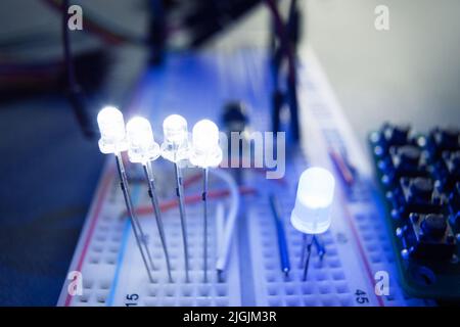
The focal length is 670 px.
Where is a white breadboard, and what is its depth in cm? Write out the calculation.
Location: (255, 218)
Opposite edges: (89, 215), (374, 196)
Apparent size = √((374 - 89)² + (215 - 196)²) = 286 px
Physical size ≈ 4.8 cm
Distance = focal length × physical size / apparent size = 670 × 4.8 / 286 = 11.2 cm
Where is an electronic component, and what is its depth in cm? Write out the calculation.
Location: (116, 147)
Opposite edges: (105, 108), (150, 280)
Apparent size = √((150 - 105)² + (280 - 108)²) = 178 px
Physical size ≈ 2.5 cm
Distance = focal length × physical size / apparent size = 670 × 2.5 / 178 = 9.4 cm
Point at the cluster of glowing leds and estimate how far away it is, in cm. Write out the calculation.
Location: (170, 144)
Opposite edges: (99, 129), (221, 149)
Apparent size = √((221 - 99)² + (149 - 129)²) = 124 px
Physical size ≈ 1.7 cm
Distance = focal length × physical size / apparent size = 670 × 1.7 / 124 = 9.2 cm
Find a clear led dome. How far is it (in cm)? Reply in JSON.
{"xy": [314, 201], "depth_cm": 9.6}
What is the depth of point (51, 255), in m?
0.11
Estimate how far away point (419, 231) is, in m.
0.10
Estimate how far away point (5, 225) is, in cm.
11.6
